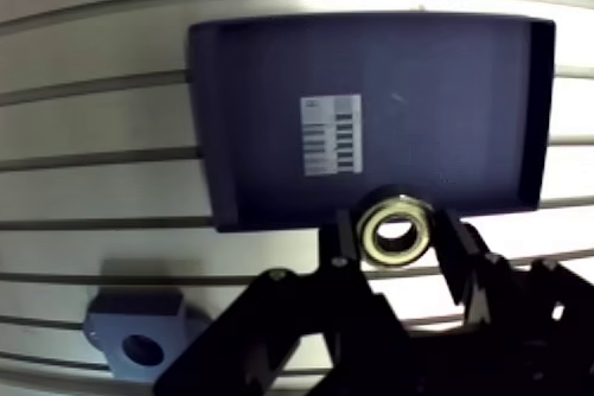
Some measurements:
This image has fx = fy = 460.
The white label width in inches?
1.5 in
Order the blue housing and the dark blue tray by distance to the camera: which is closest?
the dark blue tray
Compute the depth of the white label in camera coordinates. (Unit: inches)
10.9 in
